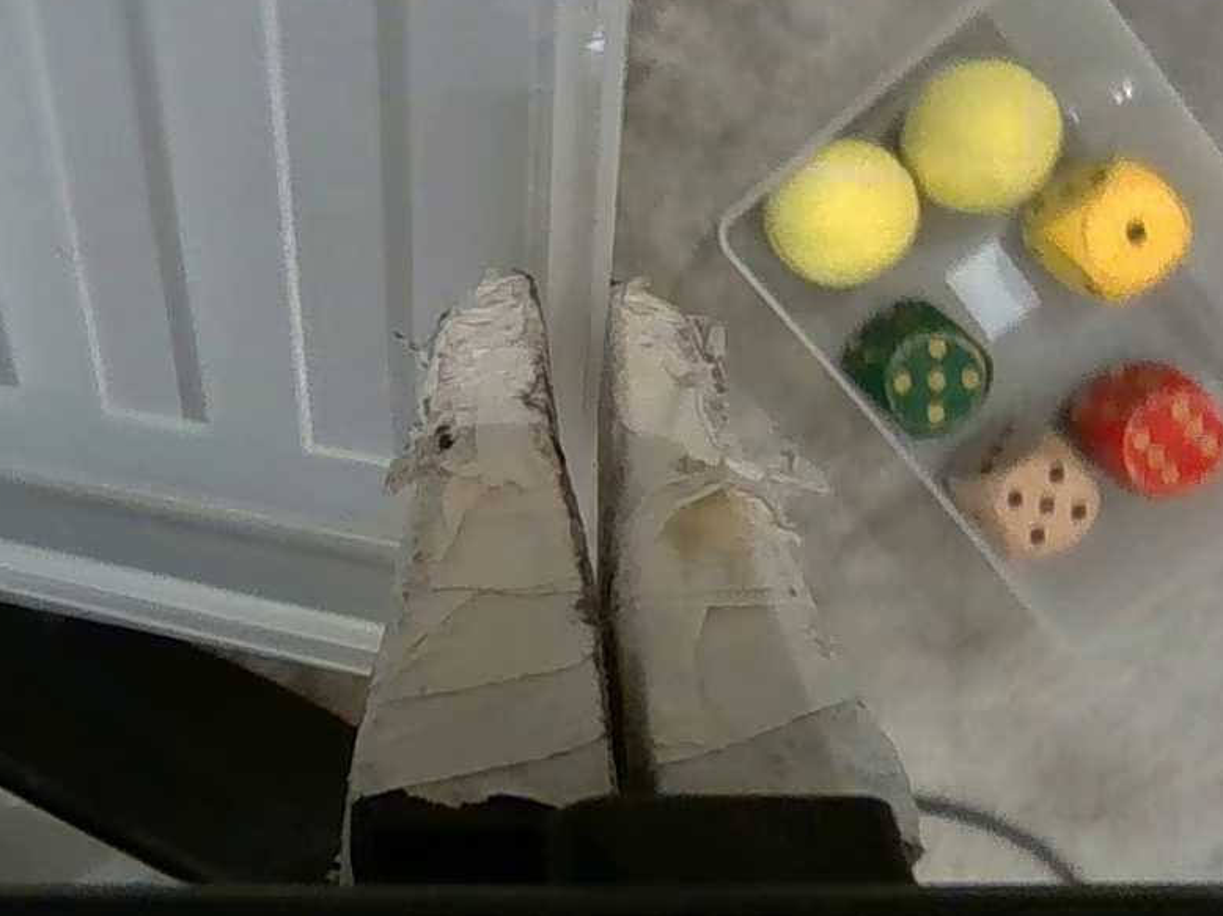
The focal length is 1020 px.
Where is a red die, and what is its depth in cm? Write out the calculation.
Location: (1145, 415)
Endpoints: (1109, 470), (1195, 383)
Apparent size = sqrt((1195 - 1109)^2 + (470 - 383)^2) = 122 px
True size: about 5.2 cm
Distance = focal length * true size / apparent size = 1020 * 5.2 / 122 = 43.5 cm
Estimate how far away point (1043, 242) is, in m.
0.46
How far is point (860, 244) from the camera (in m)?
0.43
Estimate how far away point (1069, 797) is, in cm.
51.9
